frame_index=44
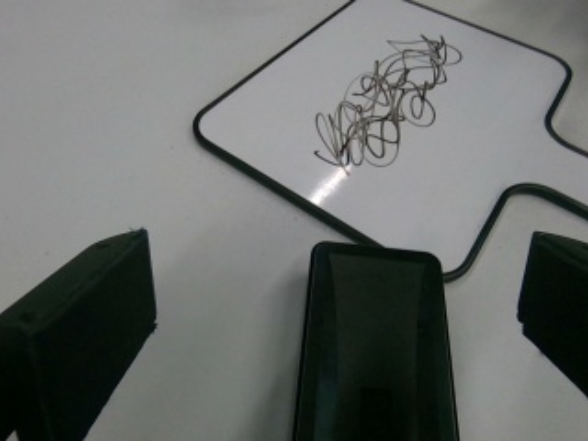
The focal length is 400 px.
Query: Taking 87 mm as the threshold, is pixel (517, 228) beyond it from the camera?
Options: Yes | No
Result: Yes
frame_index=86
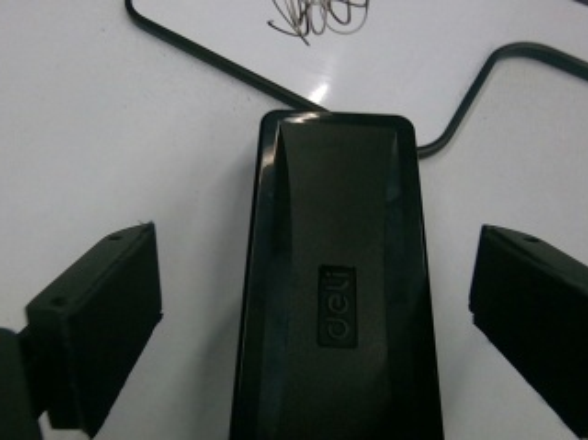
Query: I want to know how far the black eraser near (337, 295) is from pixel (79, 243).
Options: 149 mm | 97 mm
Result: 97 mm
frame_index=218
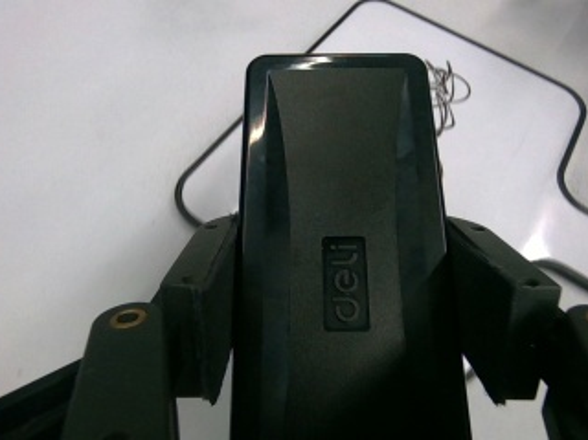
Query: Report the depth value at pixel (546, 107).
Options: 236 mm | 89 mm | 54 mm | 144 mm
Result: 236 mm
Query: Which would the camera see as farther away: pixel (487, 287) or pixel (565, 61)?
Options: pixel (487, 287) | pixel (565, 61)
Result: pixel (565, 61)
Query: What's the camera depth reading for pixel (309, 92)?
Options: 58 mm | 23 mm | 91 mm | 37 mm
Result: 91 mm
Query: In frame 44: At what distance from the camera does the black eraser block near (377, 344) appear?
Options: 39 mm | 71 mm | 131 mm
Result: 131 mm
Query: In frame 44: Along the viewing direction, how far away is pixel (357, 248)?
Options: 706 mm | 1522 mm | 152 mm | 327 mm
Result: 152 mm
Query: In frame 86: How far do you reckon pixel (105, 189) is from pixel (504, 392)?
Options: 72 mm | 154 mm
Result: 154 mm
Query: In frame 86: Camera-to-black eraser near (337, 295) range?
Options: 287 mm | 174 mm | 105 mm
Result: 105 mm
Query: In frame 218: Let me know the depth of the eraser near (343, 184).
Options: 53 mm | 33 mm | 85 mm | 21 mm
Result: 85 mm
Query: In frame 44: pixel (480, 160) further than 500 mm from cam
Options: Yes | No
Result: No
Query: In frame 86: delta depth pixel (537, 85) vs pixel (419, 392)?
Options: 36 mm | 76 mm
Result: 76 mm
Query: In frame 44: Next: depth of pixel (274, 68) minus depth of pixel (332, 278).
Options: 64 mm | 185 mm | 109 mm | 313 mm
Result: 109 mm
